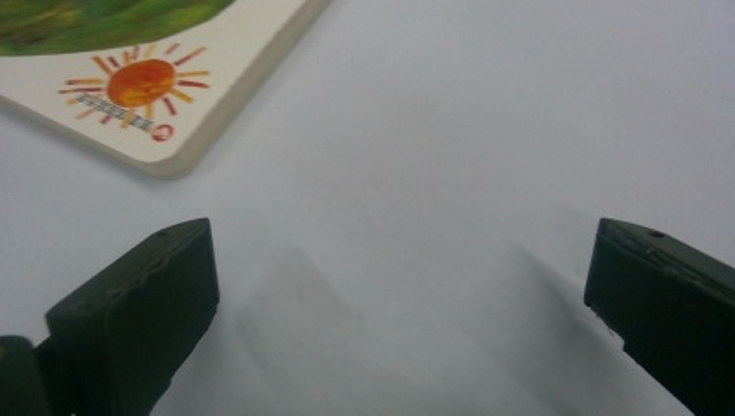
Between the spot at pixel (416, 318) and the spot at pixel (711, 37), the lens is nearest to the spot at pixel (416, 318).
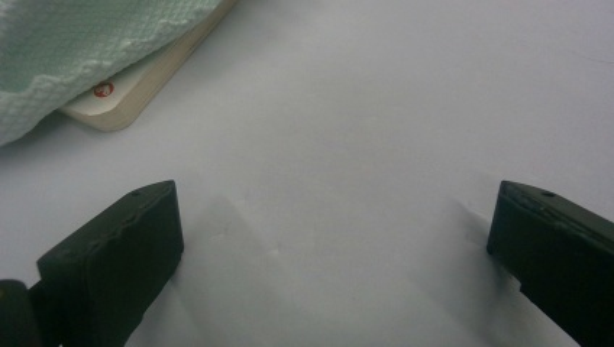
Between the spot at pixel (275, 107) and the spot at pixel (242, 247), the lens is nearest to the spot at pixel (242, 247).
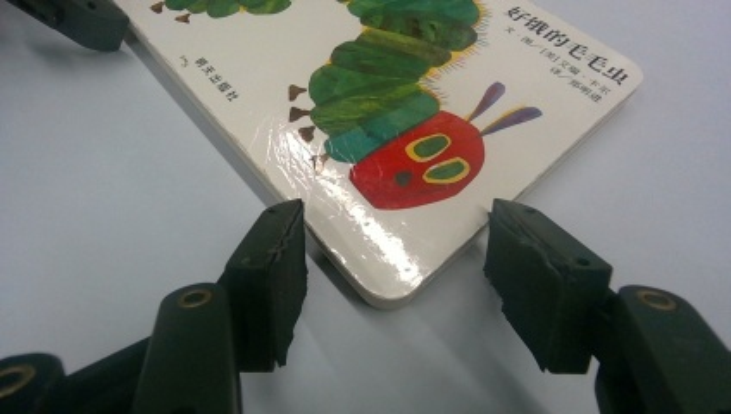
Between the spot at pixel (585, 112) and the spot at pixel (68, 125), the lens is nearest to the spot at pixel (585, 112).
